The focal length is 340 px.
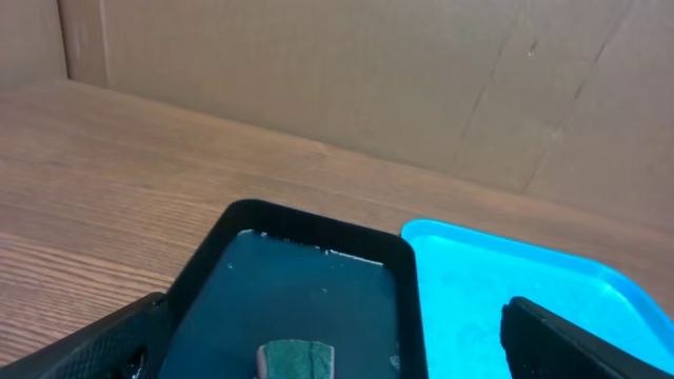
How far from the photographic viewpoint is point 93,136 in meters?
0.458

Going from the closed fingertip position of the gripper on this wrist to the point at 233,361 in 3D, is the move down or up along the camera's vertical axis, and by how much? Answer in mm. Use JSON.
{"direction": "down", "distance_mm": 87}

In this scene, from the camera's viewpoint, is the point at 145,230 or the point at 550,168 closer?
the point at 145,230

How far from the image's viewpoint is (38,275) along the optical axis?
266 millimetres

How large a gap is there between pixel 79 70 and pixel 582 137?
88.9cm

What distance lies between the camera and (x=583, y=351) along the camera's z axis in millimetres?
66

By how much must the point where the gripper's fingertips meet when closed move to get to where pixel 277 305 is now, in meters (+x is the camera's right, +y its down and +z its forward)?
(-0.051, 0.064, 0.193)

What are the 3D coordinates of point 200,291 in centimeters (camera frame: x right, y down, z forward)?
(-11.4, 8.3, 28.1)

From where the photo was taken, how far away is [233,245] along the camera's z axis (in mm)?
335

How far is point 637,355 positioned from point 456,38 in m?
0.450

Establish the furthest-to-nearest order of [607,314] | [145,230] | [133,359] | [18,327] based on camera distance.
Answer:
[607,314] → [145,230] → [18,327] → [133,359]

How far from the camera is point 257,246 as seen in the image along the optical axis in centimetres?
34.2

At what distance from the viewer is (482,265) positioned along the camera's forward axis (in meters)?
0.409

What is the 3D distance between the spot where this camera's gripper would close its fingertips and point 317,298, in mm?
219

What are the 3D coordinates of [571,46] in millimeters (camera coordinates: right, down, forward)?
(346, -214, 504)

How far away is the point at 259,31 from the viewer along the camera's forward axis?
546 mm

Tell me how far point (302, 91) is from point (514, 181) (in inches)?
16.09

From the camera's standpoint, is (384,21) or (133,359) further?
(384,21)

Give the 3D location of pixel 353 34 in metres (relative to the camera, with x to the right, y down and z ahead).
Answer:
(0.022, -0.244, 0.532)

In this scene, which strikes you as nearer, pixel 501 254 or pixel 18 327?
pixel 18 327

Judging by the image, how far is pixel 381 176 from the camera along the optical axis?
1.823 feet

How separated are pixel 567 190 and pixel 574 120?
0.424ft

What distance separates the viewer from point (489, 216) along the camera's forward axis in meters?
0.522

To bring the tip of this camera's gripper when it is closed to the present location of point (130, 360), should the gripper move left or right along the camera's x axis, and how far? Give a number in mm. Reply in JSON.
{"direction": "left", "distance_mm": 47}

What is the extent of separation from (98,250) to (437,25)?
516mm

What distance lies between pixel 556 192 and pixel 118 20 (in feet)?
2.678

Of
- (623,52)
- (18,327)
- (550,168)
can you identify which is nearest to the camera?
(18,327)
